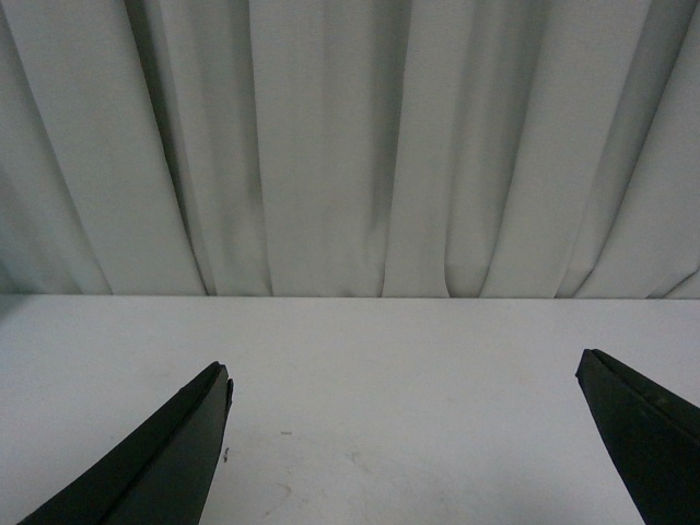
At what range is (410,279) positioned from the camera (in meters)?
0.568

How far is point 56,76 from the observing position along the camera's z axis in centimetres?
41.9

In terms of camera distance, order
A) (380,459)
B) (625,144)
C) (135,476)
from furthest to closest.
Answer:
1. (625,144)
2. (380,459)
3. (135,476)

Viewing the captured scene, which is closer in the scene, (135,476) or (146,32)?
(135,476)

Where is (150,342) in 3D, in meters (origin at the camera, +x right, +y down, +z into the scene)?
(-0.240, 0.090, 0.521)

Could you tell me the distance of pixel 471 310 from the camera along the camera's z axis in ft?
1.879

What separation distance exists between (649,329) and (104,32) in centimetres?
68.0

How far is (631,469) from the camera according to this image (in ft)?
0.276

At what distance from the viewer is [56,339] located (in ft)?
1.728

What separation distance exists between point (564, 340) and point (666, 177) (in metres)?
0.208

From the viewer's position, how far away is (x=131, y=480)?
2.57 inches

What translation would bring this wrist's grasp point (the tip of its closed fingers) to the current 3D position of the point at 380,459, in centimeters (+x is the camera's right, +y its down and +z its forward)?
(1.8, 14.6, 28.0)

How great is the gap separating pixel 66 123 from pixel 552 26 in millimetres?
484

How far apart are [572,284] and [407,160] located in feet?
0.967

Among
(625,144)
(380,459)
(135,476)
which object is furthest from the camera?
(625,144)

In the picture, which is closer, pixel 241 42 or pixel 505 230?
pixel 241 42

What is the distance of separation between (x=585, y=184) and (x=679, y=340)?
0.233 meters

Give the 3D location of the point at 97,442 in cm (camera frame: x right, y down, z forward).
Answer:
(-23.5, 16.3, 40.1)

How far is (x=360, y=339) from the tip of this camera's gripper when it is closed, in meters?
0.428

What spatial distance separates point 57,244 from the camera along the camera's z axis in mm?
558

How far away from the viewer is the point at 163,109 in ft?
1.517

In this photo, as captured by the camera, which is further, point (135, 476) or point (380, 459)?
point (380, 459)

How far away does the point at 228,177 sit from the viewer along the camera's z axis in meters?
0.495

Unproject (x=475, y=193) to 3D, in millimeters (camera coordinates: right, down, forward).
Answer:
(142, -85, 497)

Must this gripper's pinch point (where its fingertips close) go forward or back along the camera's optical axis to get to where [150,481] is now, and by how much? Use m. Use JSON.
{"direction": "back", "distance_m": 0.032}

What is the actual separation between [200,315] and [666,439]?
552 mm

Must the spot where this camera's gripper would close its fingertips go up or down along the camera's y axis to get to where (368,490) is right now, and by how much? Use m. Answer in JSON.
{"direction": "down", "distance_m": 0.160}
